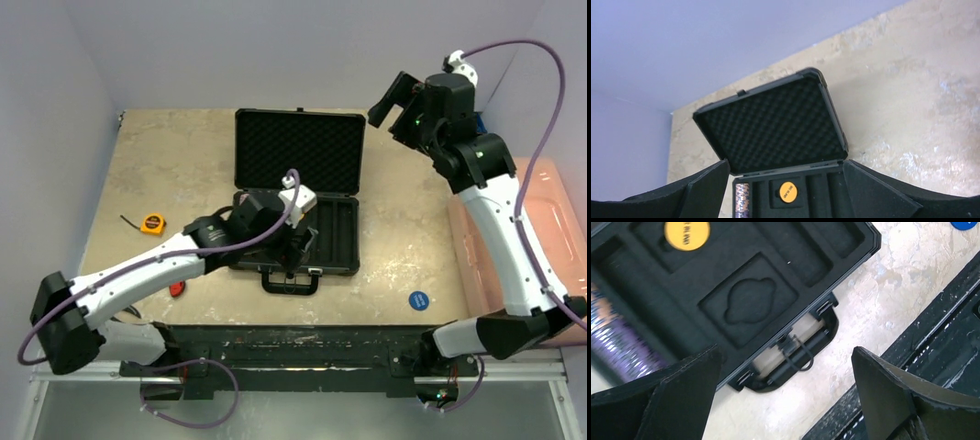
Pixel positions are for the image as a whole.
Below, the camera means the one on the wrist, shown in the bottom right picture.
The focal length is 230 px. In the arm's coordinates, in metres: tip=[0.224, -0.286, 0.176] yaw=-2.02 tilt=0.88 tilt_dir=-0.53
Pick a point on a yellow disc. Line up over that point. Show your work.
Yellow disc: pixel (686, 229)
Spot straight below the gripper: (780, 337)
Offset right in the picture: about -0.108 m
Offset up in the picture: about 0.121 m
Picture right, in the arm's axes = (cos(yaw), sin(yaw)) = (cos(-2.02), sin(-2.02)) = (-0.434, -0.901)
Picture up, in the arm's axes = (-sin(yaw), cos(yaw)) = (0.901, -0.434)
Move = offset right * picture right + offset up * picture up = -0.108 * (-0.434, -0.901) + 0.121 * (0.901, -0.434) = (0.156, 0.045) m
Target = tip + move = (0.224, -0.286) + (0.156, 0.045) = (0.380, -0.241) m
Distance to move = sqrt(0.156^2 + 0.045^2) = 0.162 m
Lined up already (within 0.02 m)? 0.162 >= 0.02, so no
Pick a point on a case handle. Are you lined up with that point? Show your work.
Case handle: pixel (798, 359)
Spot straight below the gripper: (780, 337)
Offset right in the picture: about 0.025 m
Offset up in the picture: about -0.030 m
Picture right, in the arm's axes = (cos(yaw), sin(yaw)) = (cos(-2.02), sin(-2.02)) = (-0.434, -0.901)
Picture up, in the arm's axes = (-sin(yaw), cos(yaw)) = (0.901, -0.434)
Move = offset right * picture right + offset up * picture up = 0.025 * (-0.434, -0.901) + (-0.030) * (0.901, -0.434) = (-0.038, -0.010) m
Target = tip + move = (0.224, -0.286) + (-0.038, -0.010) = (0.186, -0.296) m
Distance to move = sqrt((-0.038)^2 + (-0.010)^2) = 0.039 m
Lined up (within 0.02 m)? 0.039 >= 0.02, so no
